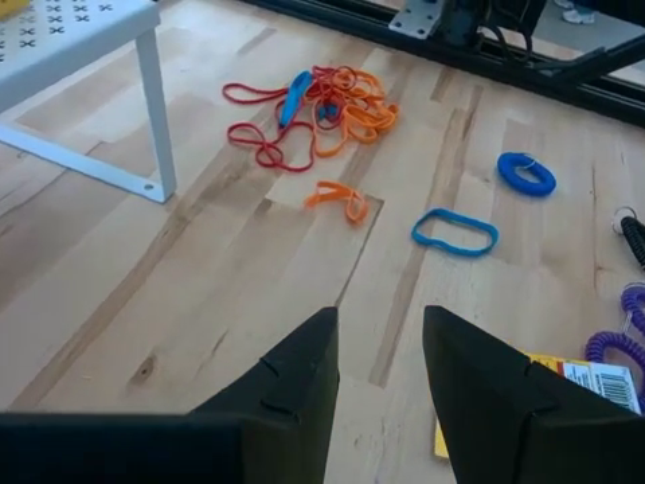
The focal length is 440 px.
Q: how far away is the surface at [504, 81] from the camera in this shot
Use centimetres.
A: 52.0 cm.
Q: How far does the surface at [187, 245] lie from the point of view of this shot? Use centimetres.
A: 30.3 cm.
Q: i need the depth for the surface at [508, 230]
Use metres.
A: 0.350 m.
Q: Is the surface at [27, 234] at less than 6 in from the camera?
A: Nope.
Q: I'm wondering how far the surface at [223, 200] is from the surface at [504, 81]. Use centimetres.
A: 38.7 cm.
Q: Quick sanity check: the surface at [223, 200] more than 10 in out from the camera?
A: Yep.
